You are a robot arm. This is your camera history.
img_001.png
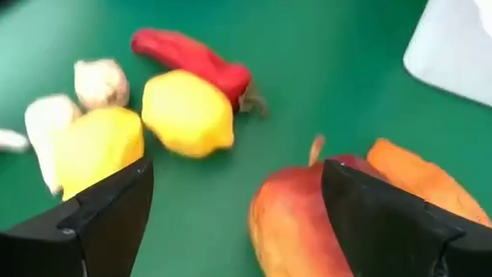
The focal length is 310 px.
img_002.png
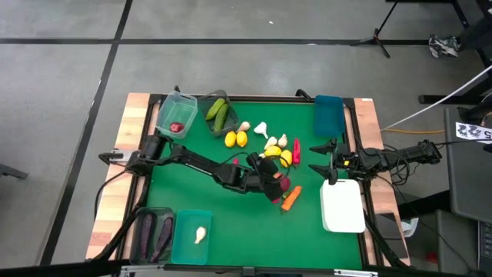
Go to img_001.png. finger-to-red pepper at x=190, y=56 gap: 16 cm
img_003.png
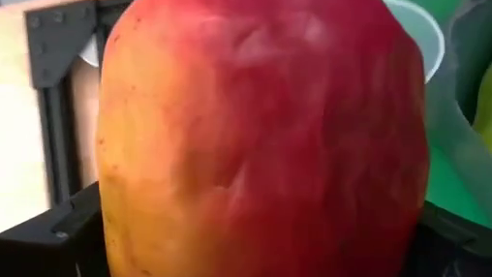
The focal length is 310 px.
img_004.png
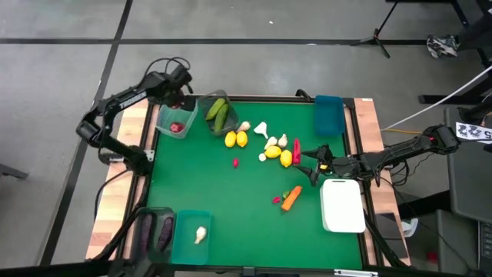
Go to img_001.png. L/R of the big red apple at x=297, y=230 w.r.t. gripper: right
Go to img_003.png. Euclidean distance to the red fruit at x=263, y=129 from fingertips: 6 cm
